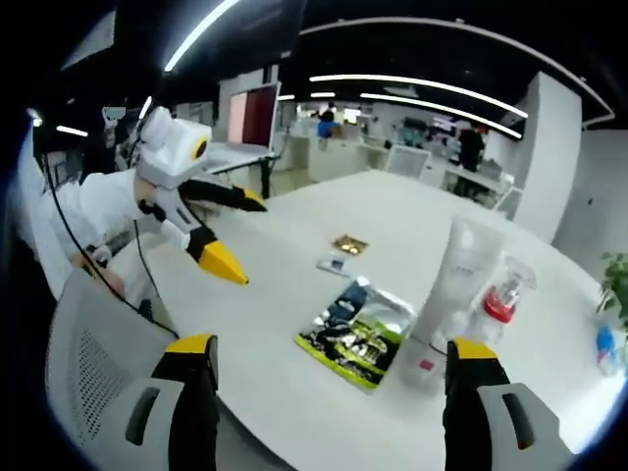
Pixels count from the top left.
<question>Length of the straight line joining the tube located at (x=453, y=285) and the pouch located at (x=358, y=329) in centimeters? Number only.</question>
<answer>14.5</answer>
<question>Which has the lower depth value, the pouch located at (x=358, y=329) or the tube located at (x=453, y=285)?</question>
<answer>tube</answer>
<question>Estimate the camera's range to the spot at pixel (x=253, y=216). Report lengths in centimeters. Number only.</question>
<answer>52.4</answer>
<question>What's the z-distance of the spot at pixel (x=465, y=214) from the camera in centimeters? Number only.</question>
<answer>70.3</answer>
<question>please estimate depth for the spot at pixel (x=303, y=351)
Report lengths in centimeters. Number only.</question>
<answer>23.3</answer>
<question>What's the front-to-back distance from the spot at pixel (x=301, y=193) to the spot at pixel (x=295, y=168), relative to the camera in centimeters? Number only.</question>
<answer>274.9</answer>
